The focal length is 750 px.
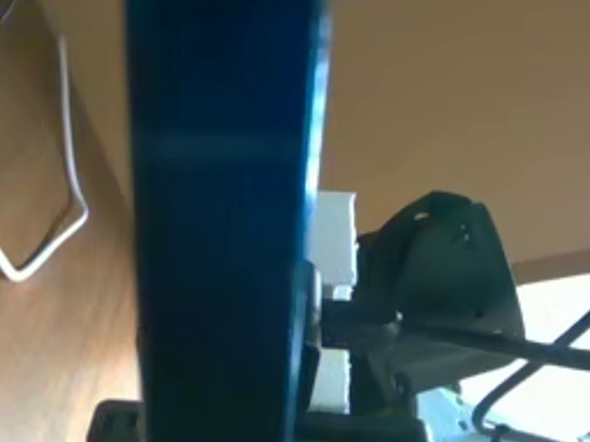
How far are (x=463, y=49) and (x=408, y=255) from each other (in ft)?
2.16

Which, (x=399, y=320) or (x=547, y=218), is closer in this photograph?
(x=399, y=320)

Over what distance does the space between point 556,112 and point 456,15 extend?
0.569 ft

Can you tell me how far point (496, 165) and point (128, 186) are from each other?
1.569 feet

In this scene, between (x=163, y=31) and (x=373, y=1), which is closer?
(x=163, y=31)

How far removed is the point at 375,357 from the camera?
0.922 ft

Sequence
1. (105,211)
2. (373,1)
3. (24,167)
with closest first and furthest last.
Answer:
(24,167), (373,1), (105,211)

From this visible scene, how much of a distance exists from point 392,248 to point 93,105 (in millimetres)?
737

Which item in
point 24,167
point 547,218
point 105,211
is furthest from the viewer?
point 547,218

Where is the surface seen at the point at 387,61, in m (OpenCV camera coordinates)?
(0.106, -0.187, 0.887)

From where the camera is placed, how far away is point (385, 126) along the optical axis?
36.35 inches

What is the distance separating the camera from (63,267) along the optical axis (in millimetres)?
759

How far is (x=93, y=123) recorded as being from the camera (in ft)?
3.12

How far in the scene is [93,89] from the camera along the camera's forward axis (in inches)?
36.66

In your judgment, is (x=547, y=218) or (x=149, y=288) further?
(x=547, y=218)

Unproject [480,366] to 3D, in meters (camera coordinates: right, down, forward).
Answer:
(0.068, 0.054, 0.288)

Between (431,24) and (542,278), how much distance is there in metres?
0.37

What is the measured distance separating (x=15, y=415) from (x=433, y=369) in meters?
0.43

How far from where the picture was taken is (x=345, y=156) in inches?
37.00

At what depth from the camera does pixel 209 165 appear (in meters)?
0.05

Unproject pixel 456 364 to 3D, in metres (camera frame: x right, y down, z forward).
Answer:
(0.059, 0.053, 0.285)

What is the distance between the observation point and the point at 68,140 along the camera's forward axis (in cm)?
85.6

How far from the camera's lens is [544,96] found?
91.2cm
